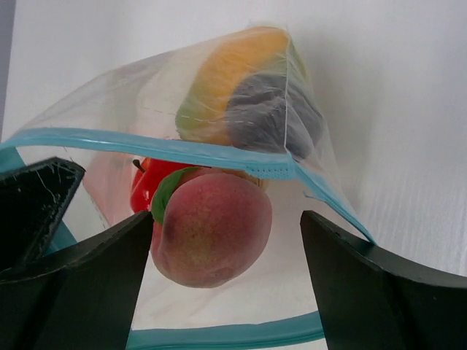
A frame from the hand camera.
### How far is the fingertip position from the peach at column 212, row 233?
~0.020 m

